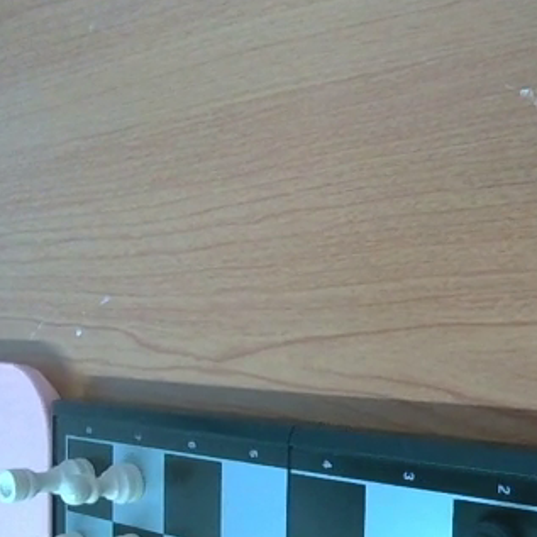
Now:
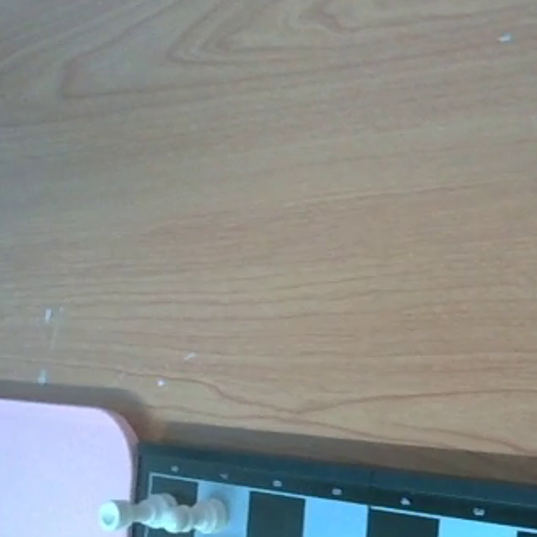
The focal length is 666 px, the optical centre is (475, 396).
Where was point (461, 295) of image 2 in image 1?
[389, 209]
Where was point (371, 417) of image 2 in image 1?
[295, 363]
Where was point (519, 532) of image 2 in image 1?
[456, 501]
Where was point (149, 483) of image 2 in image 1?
[66, 447]
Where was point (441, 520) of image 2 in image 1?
[367, 487]
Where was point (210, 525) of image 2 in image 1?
[122, 495]
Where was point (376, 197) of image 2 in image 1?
[289, 93]
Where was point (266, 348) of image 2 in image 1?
[181, 286]
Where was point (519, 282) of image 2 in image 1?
[455, 187]
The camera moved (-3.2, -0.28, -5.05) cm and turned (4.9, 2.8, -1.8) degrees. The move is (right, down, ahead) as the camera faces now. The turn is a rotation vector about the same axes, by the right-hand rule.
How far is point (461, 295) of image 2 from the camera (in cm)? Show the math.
Same point in image 1: (389, 209)
Lens distortion: small
Without the rotation = (389, 209) rotated by (-4.9, -2.8, 1.8) degrees = (363, 265)
Parallax in x = 363 - 461 = -98 px
Pixels from centre = 363 - 475 = -112 px
Depth = (focal length · move right - pixels from centre · move ahead) / parallax = (666 · (-3.2) - (-112) · (-5.05)) / (-98) = (-2131.2 - 565.6) / (-98) = -2696.8 / (-98) = 27.5 cm
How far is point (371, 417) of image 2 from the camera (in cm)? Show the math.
Same point in image 1: (295, 363)
Lens distortion: small
Without the rotation = (295, 363) rotated by (-4.9, -2.8, 1.8) degrees = (260, 414)
Parallax in x = 260 - 371 = -111 px
Pixels from centre = 260 - 475 = -215 px
Depth = (focal length · move right - pixels from centre · move ahead) / parallax = (666 · (-3.2) - (-215) · (-5.05)) / (-111) = (-2131.2 - 1085.75) / (-111) = -3216.95 / (-111) = 29.0 cm
